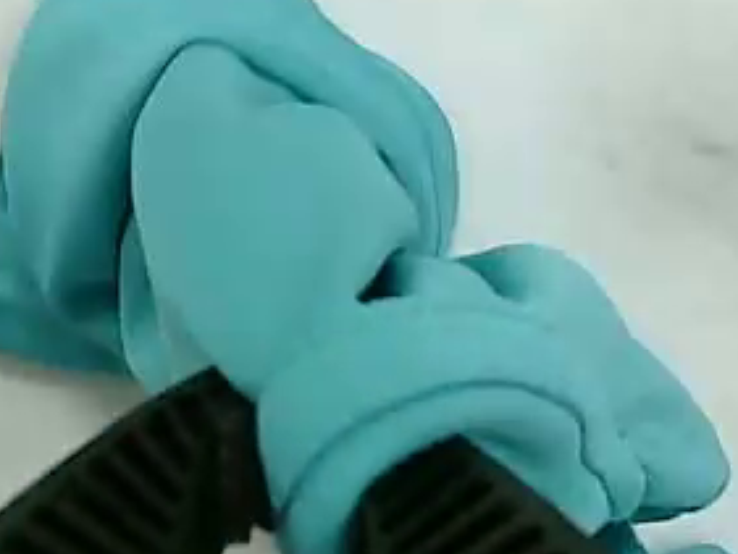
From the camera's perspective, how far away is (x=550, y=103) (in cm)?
30.2

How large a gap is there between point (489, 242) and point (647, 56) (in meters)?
0.061

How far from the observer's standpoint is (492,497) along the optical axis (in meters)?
0.106

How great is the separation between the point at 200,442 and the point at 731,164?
0.687 ft

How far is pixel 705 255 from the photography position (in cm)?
29.2

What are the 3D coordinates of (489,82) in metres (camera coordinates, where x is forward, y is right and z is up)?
(0.306, 0.031, 0.050)

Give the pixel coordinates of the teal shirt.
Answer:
(305, 237)

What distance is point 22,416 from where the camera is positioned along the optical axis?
0.334 m

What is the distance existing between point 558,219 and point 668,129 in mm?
35

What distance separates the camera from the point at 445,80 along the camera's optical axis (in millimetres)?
308

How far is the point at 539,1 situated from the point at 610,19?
0.019 meters

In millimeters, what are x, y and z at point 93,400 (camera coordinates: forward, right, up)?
(329, -76, -34)

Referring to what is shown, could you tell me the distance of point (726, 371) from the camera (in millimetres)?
290

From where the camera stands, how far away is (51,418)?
331mm

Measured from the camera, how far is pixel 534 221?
302mm
